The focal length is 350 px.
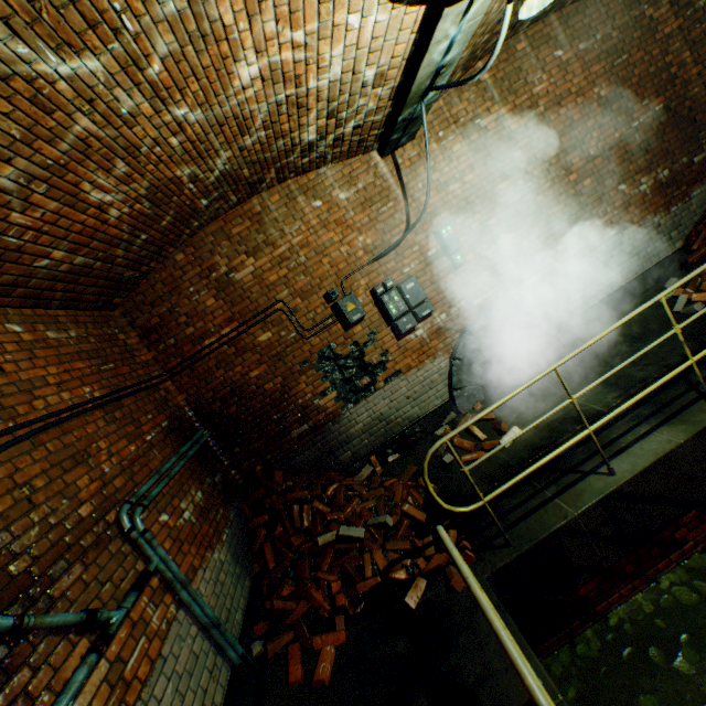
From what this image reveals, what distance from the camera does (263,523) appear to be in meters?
4.72

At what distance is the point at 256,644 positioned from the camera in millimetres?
3359

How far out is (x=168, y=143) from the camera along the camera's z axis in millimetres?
2969

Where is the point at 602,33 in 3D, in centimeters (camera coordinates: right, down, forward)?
(373, -477, 527)

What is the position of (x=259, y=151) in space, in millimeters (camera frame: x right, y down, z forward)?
(-1028, -2220, 3893)

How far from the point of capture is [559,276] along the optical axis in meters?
5.57

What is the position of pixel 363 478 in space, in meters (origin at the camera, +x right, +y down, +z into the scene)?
(0.16, 1.86, 5.25)

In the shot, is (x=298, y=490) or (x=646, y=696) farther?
(x=298, y=490)

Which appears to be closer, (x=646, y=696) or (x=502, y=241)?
(x=646, y=696)

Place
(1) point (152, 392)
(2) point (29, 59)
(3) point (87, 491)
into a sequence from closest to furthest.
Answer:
(2) point (29, 59) → (3) point (87, 491) → (1) point (152, 392)

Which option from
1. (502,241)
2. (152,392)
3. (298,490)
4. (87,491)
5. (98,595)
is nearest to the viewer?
(98,595)

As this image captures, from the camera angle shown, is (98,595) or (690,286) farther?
(690,286)

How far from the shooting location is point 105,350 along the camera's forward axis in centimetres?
420

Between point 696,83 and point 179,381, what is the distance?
9.11m

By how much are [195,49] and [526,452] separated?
16.2 ft

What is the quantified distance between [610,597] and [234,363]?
518cm

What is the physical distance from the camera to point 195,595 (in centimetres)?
312

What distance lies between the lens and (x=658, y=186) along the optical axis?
5.60 metres

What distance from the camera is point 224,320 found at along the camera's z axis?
509 centimetres

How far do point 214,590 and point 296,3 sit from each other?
4.89 metres

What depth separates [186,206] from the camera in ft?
13.5

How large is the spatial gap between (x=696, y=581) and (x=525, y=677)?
3.52 meters

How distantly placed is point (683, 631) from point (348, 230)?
6.10 meters
